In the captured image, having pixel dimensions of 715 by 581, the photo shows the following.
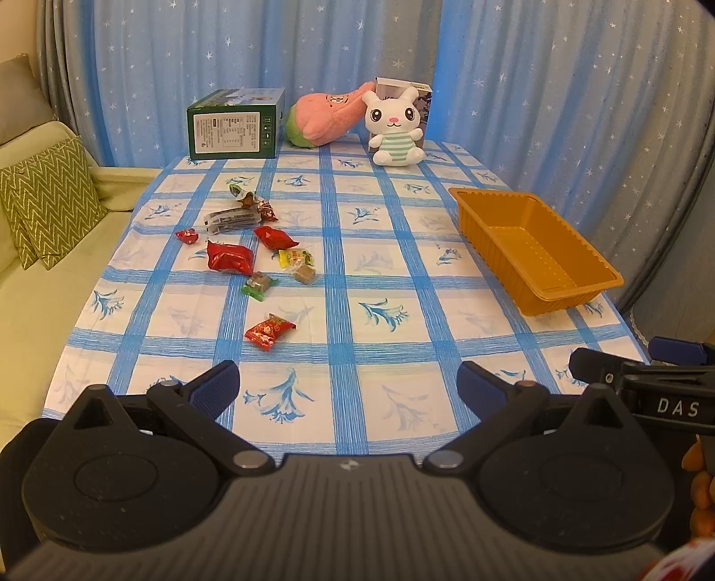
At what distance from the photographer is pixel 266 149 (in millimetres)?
680

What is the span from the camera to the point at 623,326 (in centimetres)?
40.7

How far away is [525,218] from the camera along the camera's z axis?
0.579m

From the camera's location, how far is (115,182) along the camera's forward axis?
3.368ft

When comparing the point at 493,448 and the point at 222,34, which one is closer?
the point at 493,448

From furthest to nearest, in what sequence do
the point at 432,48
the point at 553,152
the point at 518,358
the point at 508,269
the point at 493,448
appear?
the point at 553,152 → the point at 432,48 → the point at 508,269 → the point at 518,358 → the point at 493,448

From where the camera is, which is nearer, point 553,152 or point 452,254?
point 452,254

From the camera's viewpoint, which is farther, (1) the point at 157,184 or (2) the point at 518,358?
(1) the point at 157,184

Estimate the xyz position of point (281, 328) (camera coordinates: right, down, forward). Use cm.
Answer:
(-7.0, 4.7, 34.0)

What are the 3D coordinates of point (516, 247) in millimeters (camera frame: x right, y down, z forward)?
(296, -62, 535)

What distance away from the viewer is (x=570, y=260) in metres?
0.483

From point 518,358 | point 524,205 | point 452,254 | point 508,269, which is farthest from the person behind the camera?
point 524,205

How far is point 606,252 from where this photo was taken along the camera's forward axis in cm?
108.7

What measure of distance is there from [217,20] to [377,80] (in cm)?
58.1

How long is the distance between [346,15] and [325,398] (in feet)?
3.313

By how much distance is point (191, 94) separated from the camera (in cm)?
93.8

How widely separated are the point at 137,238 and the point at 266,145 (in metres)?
0.360

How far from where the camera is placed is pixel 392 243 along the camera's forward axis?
0.498 meters

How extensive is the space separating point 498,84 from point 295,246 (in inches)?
31.85

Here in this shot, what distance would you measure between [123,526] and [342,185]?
0.631 metres

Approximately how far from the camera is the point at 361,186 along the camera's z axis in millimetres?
626

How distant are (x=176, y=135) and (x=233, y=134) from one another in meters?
0.624

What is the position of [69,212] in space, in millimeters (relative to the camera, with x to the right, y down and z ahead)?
(-999, -252, 866)
